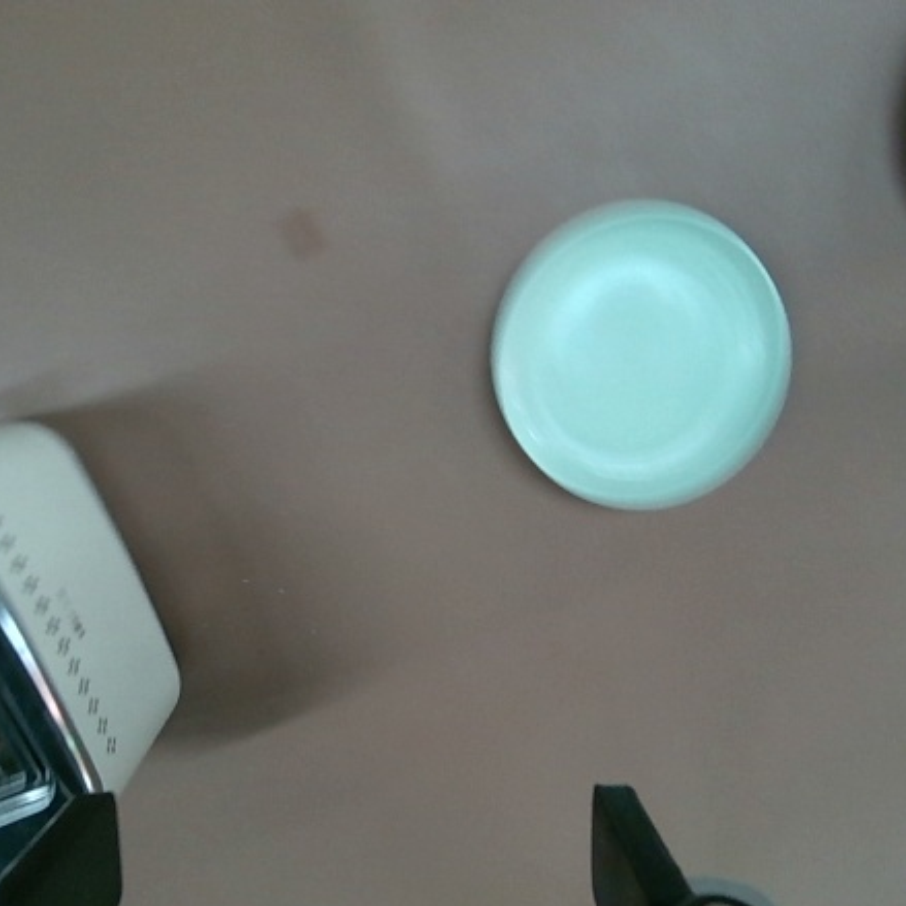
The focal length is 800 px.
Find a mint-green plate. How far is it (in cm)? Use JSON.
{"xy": [640, 345], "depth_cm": 55.8}
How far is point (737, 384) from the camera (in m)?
0.558
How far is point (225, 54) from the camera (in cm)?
52.1
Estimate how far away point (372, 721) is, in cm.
62.6
